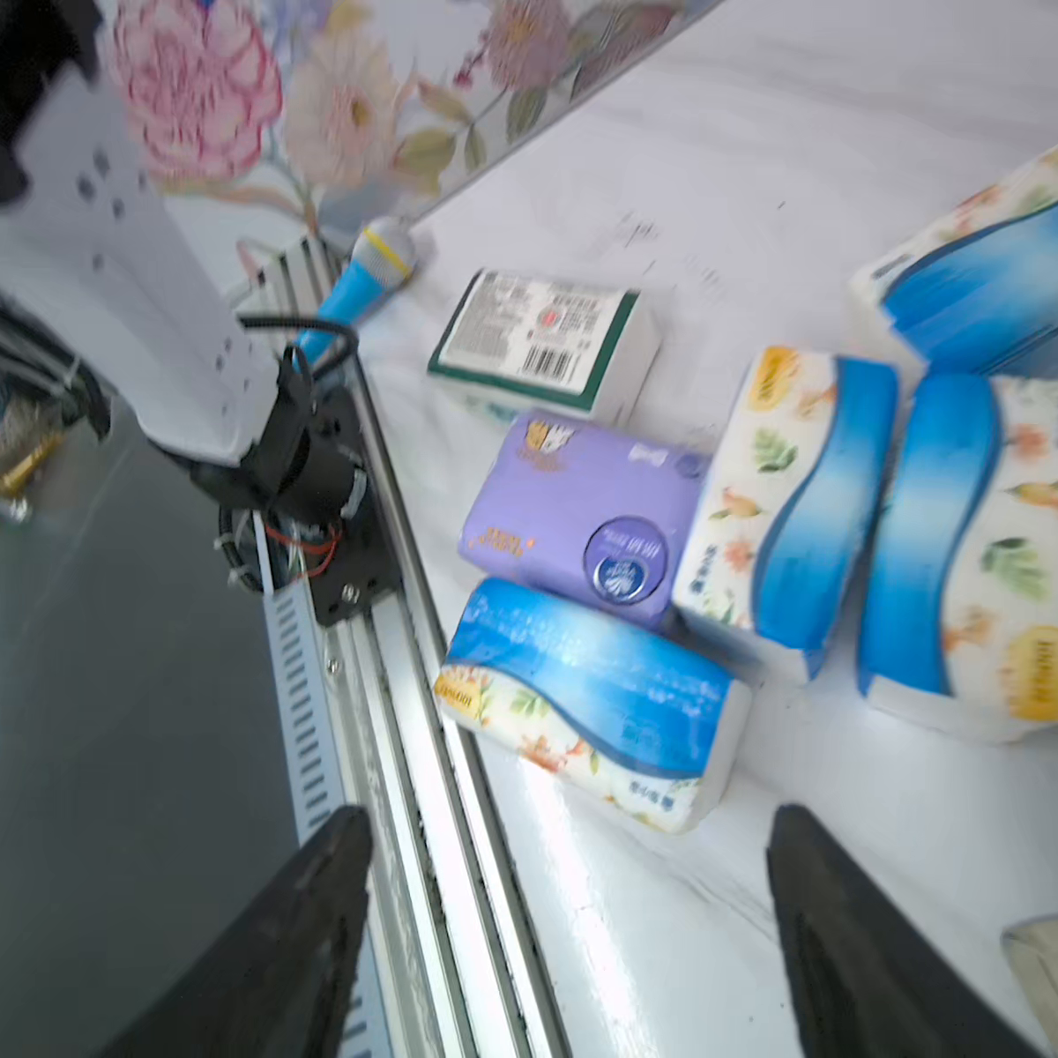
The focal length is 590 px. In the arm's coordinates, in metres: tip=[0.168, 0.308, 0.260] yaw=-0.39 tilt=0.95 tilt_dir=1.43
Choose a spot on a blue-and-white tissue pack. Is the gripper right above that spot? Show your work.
Blue-and-white tissue pack: at (607, 703)
Spot straight below the gripper: (724, 821)
Offset right in the picture ≈ -0.038 m
Offset up in the picture ≈ 0.045 m
Picture right, in the arm's axes = (cos(yaw), sin(yaw)) = (cos(-0.39), sin(-0.39)) = (0.925, -0.380)
Picture up, in the arm's axes = (-sin(yaw), cos(yaw)) = (0.380, 0.925)
Move = offset right * picture right + offset up * picture up = -0.038 * (0.925, -0.380) + 0.045 * (0.380, 0.925) = (-0.018, 0.056) m
Goal = tip + move = (0.168, 0.308) + (-0.018, 0.056) = (0.150, 0.364) m
Length of the move = sqrt((-0.018)^2 + 0.056^2) = 0.059 m
Lined up (within 0.02 m)? 0.059 >= 0.02, so no
